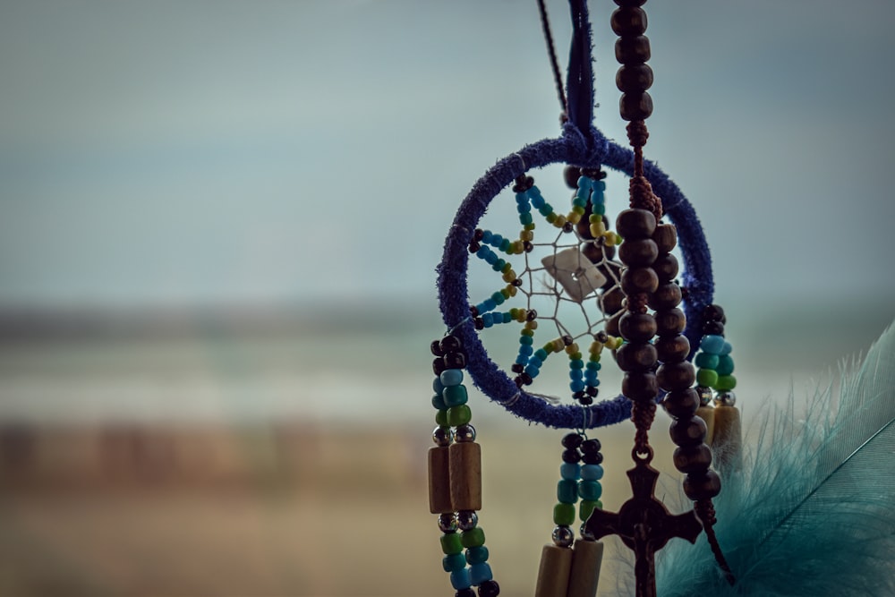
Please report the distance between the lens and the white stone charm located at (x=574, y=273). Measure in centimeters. 29.7 cm.
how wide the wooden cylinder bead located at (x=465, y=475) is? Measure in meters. 0.006 m.
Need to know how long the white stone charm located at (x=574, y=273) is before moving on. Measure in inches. 0.5 in.
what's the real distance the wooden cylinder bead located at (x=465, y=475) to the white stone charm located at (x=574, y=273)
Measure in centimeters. 5.2 cm.
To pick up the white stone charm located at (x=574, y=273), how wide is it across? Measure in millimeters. 8 mm.
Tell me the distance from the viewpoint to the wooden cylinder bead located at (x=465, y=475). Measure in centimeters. 27.4 cm.
